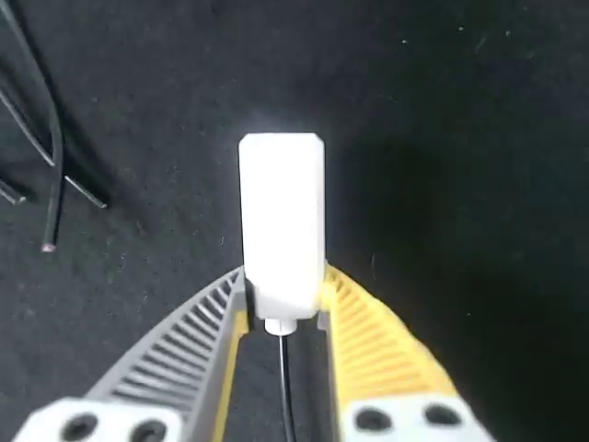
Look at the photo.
Which sits further from the lens, the spot at 313,35 or the white socket at pixel 281,203?
spot at 313,35
For this image, is the camera closer to the spot at 122,416 or not, when compared with the spot at 171,219? Write 1 for yes and 0 for no.
1
If I'm looking through this camera, how far away is the spot at 318,261 in mm? Leave out the unit.
115
How much farther from the viewer is the spot at 427,145 than the spot at 341,358 in mm? Leave out the unit.
54
The spot at 570,251 is how far from the camera in mm? Leave out the unit.
138
how far away is the white socket at pixel 281,203 from the spot at 122,416
(Unit: mm) Leave out the unit.
60
